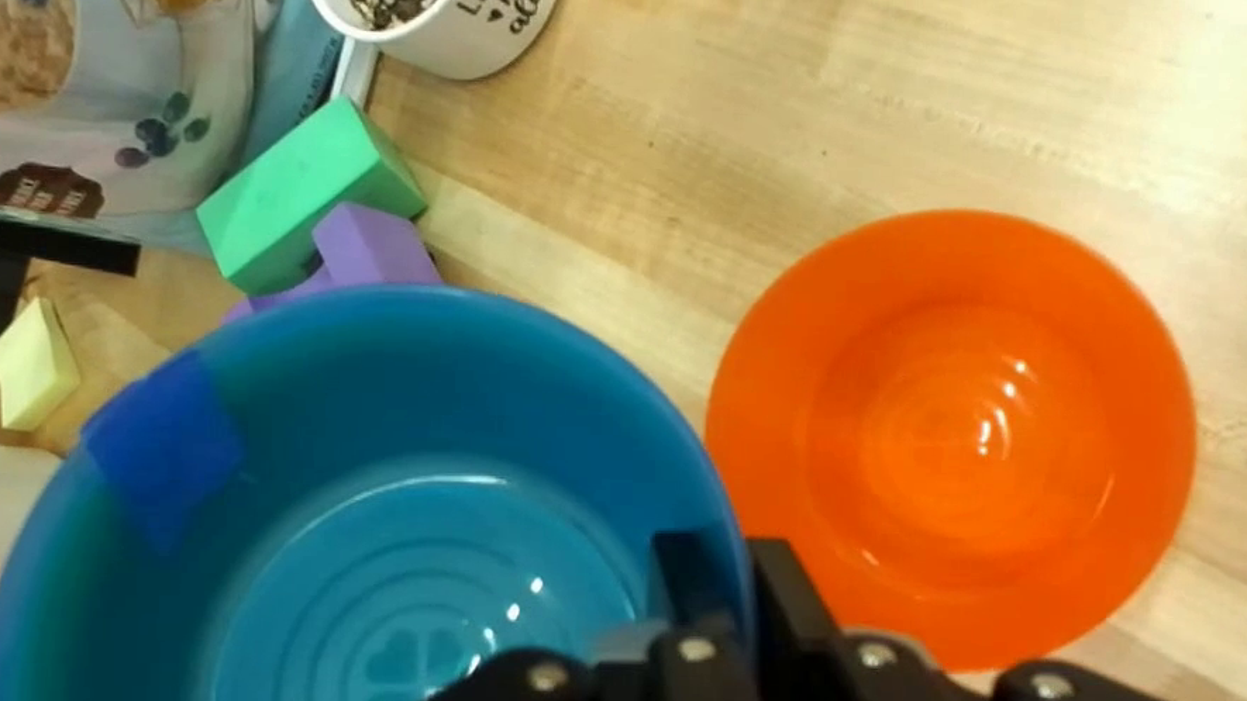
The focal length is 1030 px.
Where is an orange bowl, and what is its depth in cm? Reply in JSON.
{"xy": [958, 424], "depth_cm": 31.1}
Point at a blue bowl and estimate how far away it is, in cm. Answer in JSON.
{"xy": [388, 591], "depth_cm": 20.3}
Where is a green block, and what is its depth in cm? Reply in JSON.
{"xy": [312, 196], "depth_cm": 38.0}
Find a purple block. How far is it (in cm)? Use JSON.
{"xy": [376, 247], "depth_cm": 36.4}
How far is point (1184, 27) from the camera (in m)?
0.28
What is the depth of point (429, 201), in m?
0.42
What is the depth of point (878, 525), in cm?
32.5
